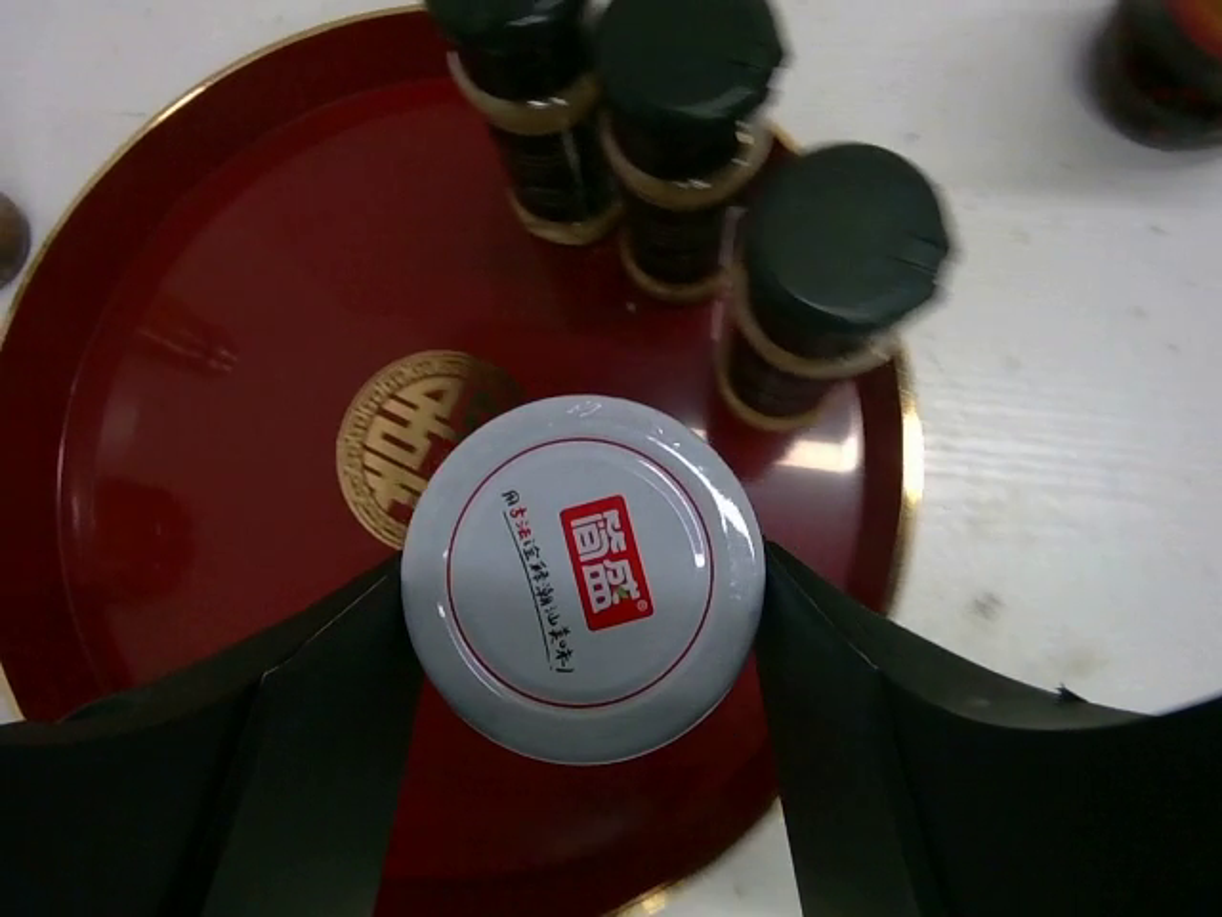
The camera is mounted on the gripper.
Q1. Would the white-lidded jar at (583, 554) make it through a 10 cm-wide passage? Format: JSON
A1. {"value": true}

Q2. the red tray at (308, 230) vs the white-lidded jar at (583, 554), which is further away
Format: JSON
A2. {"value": "red tray"}

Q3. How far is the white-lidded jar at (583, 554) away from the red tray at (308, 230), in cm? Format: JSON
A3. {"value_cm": 20.7}

